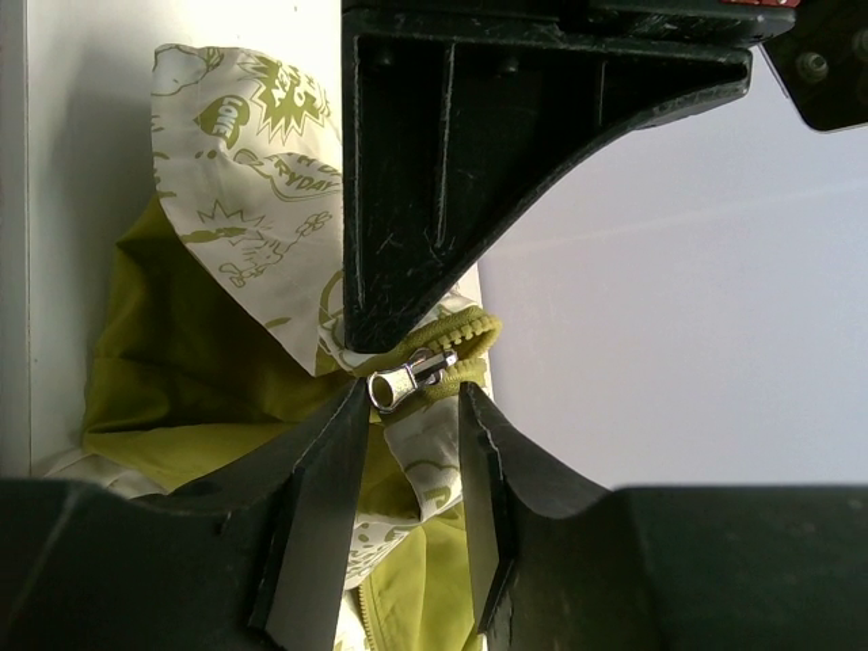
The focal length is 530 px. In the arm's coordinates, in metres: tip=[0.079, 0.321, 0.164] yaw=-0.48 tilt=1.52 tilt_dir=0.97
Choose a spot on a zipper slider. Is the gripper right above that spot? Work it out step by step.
Zipper slider: pixel (389, 387)
Where the gripper would land: (402, 394)
Gap right in the picture ≈ -0.004 m
Gap up in the picture ≈ 0.001 m
Picture right, in the arm's axes = (cos(yaw), sin(yaw)) = (cos(-0.48), sin(-0.48)) = (0.887, -0.462)
Picture up, in the arm's axes = (-sin(yaw), cos(yaw)) = (0.462, 0.887)
Move = gap right × picture right + gap up × picture up = -0.004 × (0.887, -0.462) + 0.001 × (0.462, 0.887) = (-0.003, 0.003) m
Target = tip + move = (0.079, 0.321) + (-0.003, 0.003) = (0.076, 0.324) m
Distance to move = √((-0.003)² + 0.003²) = 0.004 m
Lined up (within 0.02 m)? 0.004 < 0.02, so yes
